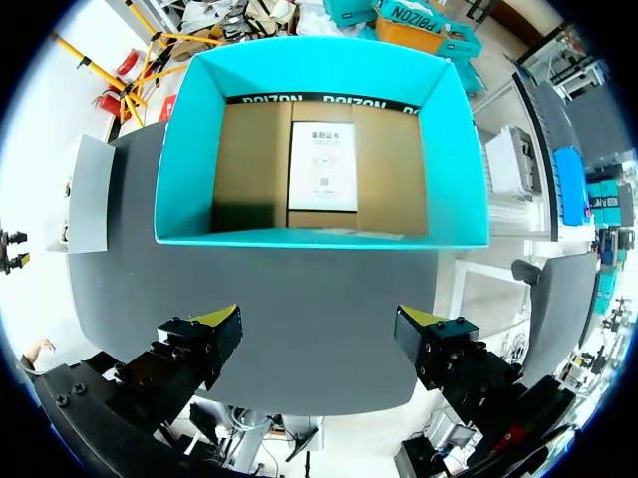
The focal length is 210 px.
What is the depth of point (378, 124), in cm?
34.2
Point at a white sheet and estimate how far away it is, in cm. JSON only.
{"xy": [321, 165], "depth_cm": 34.7}
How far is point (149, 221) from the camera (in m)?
0.34
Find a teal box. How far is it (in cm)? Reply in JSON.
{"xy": [319, 70], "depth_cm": 25.6}
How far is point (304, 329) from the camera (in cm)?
35.2
